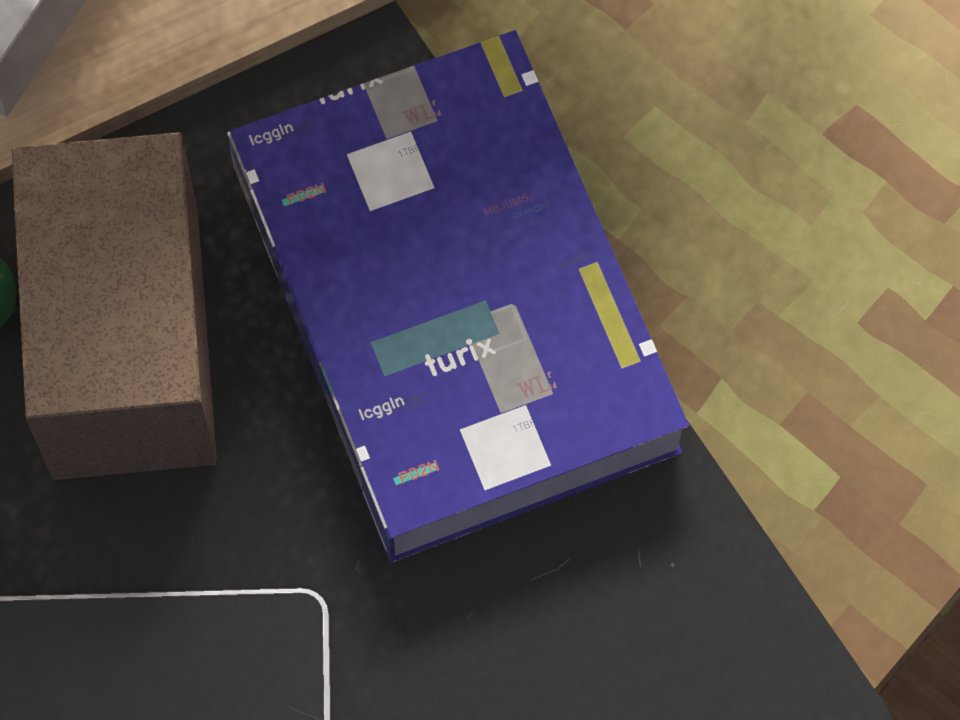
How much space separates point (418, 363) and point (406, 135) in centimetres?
9.6

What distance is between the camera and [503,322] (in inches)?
44.89

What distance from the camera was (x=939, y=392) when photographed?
117.1cm

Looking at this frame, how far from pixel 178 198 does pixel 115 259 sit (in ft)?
0.111

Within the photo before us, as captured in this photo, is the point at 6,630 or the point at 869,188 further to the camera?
the point at 869,188

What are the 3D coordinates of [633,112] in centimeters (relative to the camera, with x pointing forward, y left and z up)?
(121.0, -6.3, 10.2)

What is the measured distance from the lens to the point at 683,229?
1.193 metres

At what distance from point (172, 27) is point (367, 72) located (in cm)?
8.2

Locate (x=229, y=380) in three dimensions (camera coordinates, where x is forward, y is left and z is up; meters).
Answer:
(1.169, 0.100, -0.008)

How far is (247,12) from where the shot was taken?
3.966ft

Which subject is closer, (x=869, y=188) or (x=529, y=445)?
(x=529, y=445)

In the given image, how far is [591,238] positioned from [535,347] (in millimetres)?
51

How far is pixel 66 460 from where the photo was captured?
113.2 centimetres

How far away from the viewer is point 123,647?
1124 mm

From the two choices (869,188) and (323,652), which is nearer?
(323,652)

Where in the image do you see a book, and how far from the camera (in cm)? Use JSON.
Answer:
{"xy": [456, 295], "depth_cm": 114.4}

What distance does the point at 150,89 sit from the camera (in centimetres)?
119.7

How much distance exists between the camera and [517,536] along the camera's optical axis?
1.148 metres
